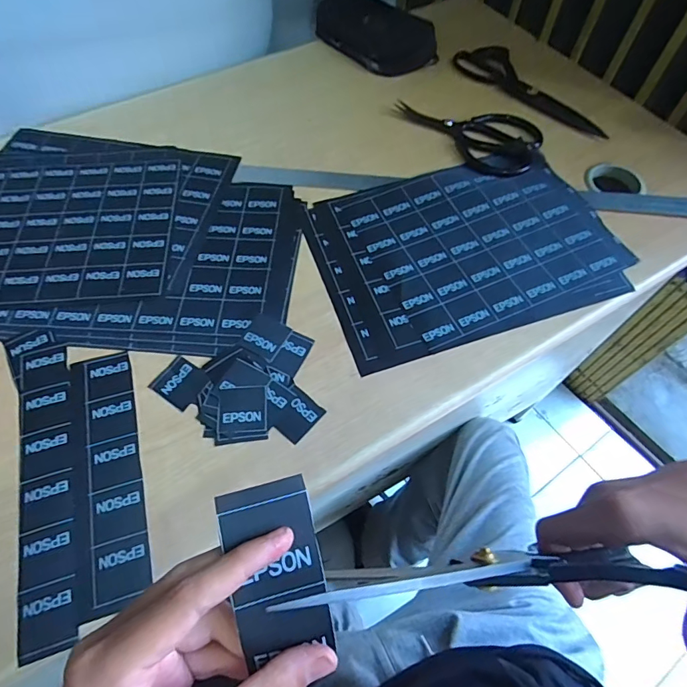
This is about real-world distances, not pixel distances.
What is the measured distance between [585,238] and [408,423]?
0.961 ft

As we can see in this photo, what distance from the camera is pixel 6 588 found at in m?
0.315

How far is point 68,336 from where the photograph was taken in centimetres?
41.6

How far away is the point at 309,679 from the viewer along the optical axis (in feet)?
0.601

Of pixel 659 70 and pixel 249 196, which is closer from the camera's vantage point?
pixel 249 196

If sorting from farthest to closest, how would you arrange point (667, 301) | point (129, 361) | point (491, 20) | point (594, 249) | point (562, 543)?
point (667, 301) > point (491, 20) > point (594, 249) > point (129, 361) > point (562, 543)

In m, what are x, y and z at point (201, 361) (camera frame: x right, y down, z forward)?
(-0.130, 0.017, 0.404)

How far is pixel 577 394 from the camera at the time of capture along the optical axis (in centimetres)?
119.2

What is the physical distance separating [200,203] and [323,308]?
202 mm

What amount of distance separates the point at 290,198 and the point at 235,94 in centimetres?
19.7

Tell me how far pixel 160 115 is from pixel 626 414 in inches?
49.53

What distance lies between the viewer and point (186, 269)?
45.5 cm

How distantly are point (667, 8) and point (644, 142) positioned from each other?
0.261 m

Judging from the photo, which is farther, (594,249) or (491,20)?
(491,20)

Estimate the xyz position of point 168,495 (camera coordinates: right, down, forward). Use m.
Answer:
(-0.138, 0.119, 0.346)

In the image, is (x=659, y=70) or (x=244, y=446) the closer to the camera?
(x=244, y=446)

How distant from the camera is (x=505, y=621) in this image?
47.3 centimetres

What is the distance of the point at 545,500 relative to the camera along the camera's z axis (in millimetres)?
1088

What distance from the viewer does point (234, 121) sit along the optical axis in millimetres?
566

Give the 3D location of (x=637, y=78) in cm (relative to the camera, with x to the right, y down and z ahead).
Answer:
(49.3, -44.5, 73.8)

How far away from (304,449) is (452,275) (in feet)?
0.764

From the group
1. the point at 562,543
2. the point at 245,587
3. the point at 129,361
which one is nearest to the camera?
the point at 245,587

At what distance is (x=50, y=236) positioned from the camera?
0.476m
